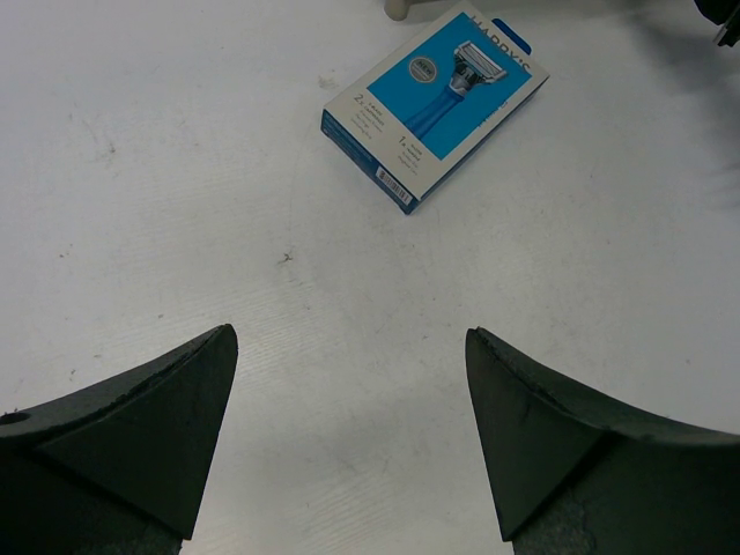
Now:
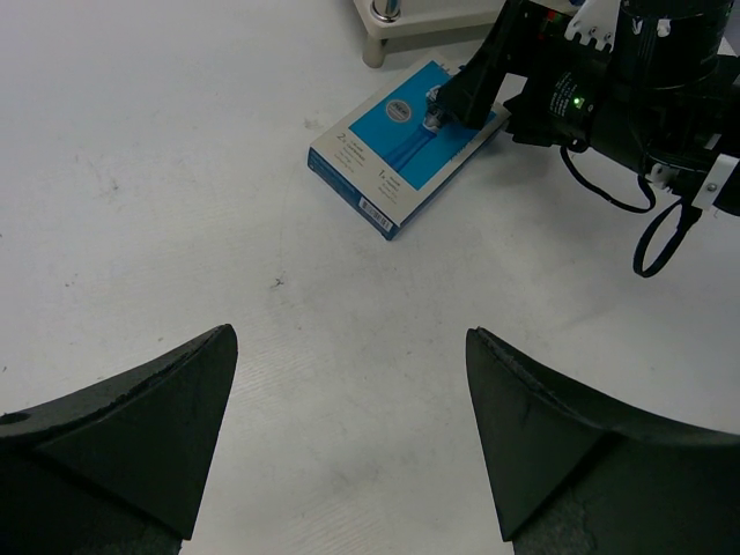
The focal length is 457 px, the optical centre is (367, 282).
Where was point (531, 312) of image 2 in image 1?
[559, 297]
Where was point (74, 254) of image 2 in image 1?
[69, 223]
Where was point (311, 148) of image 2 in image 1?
[325, 110]
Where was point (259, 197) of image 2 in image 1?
[268, 163]
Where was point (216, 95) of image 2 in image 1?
[223, 49]
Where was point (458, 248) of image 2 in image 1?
[482, 224]
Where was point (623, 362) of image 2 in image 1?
[656, 353]
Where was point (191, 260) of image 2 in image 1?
[193, 232]
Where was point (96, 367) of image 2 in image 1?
[93, 344]
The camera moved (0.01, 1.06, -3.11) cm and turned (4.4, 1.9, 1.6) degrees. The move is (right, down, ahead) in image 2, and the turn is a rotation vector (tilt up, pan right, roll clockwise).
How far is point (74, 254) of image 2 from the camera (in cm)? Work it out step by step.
In image 1: (69, 223)
Lens distortion: small
With the camera's turn undone = (69, 223) rotated by (-4.4, -1.9, -1.6) degrees = (48, 266)
Shift in x = 48 - 74 = -26 px
Pixels from centre = 48 - 367 = -319 px
Depth = (focal length * move right - pixels from centre * move ahead) / shift = (457 * 0.01 - (-319) * (-3.11)) / (-26) = (4.57 - 992.09) / (-26) = -987.52 / (-26) = 38.0 cm
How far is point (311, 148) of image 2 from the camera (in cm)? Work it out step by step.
In image 1: (325, 110)
Lens distortion: small
With the camera's turn undone = (325, 110) rotated by (-4.4, -1.9, -1.6) degrees = (307, 150)
Shift in x = 307 - 311 = -4 px, too small to triangulate
Depth by eye ~ 41.5 cm
